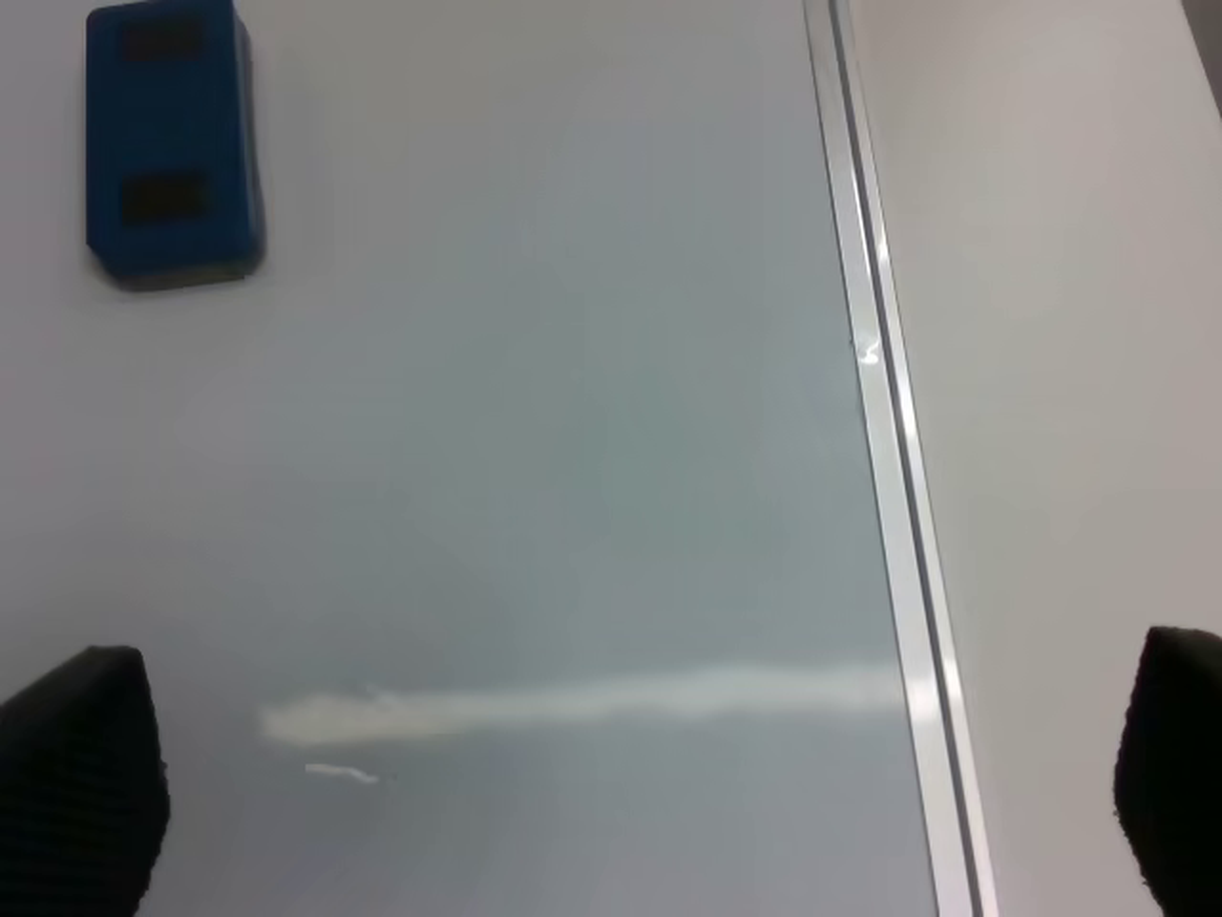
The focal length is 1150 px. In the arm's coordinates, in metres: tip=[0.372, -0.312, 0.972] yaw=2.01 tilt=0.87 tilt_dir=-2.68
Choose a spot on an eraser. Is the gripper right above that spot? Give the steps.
Eraser: at (168, 140)
Where the gripper would land: below the picture
Gap right in the picture ≈ -0.162 m
Gap up in the picture ≈ 0.264 m
Picture right, in the arm's axes = (cos(yaw), sin(yaw)) = (cos(2.01), sin(2.01)) = (-0.425, 0.905)
Picture up, in the arm's axes = (-sin(yaw), cos(yaw)) = (-0.905, -0.425)
Move = gap right × picture right + gap up × picture up = -0.162 × (-0.425, 0.905) + 0.264 × (-0.905, -0.425) = (-0.170, -0.259) m
New position = tip + move = (0.372, -0.312) + (-0.170, -0.259) = (0.202, -0.571) m
Length of the move = √((-0.170)² + (-0.259)²) = 0.310 m
Lined up (within 0.02 m)? 0.310 ≥ 0.02, so no
